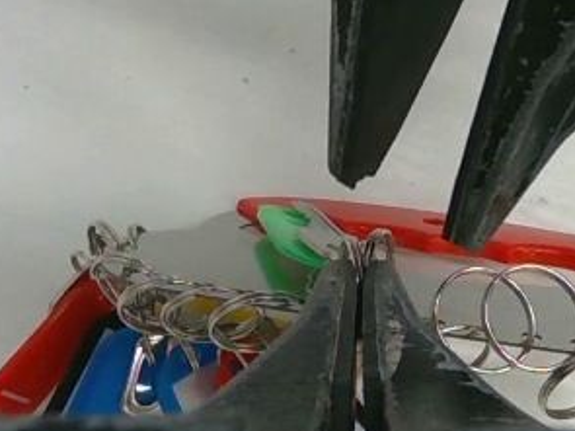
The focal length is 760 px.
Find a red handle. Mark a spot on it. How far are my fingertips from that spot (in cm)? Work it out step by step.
Where the fingertips would meet: pixel (360, 276), depth: about 14.9 cm
Red handle: pixel (34, 373), depth: about 19.5 cm
Forward = object depth - fingertip depth = 19.5 - 14.9 = 4.6 cm
Right of the fingertips: about -8.5 cm
Down from the fingertips: about 3.1 cm
Distance = sqrt(forward^2 + right^2 + down^2) = sqrt(4.6^2 + (-8.5)^2 + 3.1^2) = 10.1 cm
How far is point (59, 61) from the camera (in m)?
0.252
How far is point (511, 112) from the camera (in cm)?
11.9
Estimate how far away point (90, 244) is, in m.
0.215
